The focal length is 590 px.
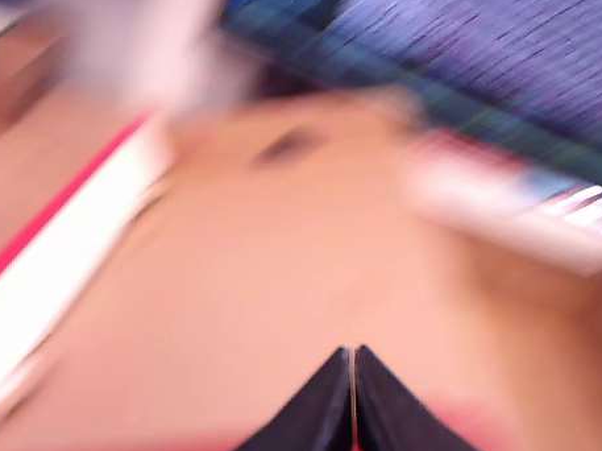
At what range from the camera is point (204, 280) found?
311mm

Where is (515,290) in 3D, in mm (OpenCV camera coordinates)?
(191, 58, 520)

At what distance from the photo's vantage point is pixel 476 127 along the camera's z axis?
511 millimetres

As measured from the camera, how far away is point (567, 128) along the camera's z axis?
51.7cm

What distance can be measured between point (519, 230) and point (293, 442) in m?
0.449

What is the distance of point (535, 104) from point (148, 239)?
1.144 ft

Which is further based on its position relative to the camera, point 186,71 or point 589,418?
point 186,71

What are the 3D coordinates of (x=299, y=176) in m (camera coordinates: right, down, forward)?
(-0.001, -0.033, 0.396)

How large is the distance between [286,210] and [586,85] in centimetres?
31.2

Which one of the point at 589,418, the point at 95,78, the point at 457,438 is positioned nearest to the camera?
the point at 457,438

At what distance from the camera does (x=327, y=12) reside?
46.8cm

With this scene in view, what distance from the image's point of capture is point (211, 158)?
0.433 meters

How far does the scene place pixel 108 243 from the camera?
351 millimetres

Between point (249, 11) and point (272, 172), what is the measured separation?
0.143 meters

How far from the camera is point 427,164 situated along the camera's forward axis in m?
0.482

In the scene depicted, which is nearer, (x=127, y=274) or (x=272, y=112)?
(x=127, y=274)

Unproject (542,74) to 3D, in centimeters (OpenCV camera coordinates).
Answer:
(20.4, -12.8, 49.7)

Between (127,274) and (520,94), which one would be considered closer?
(127,274)

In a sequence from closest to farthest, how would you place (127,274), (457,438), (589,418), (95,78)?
(457,438) → (127,274) → (589,418) → (95,78)

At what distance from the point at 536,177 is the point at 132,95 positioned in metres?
0.391

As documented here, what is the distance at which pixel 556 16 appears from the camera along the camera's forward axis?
479mm

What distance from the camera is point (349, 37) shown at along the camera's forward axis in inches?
18.75
